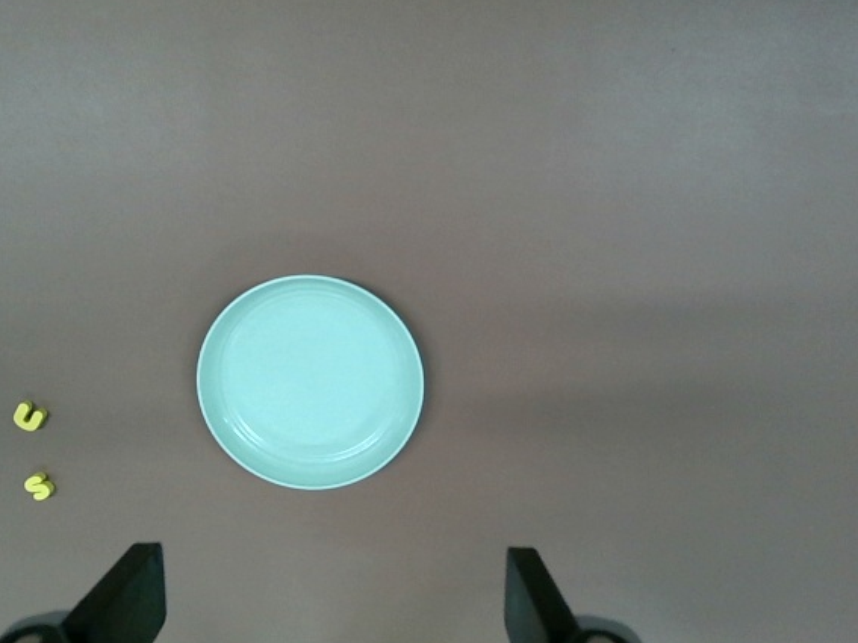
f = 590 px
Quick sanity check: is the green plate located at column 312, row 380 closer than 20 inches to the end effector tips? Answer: Yep
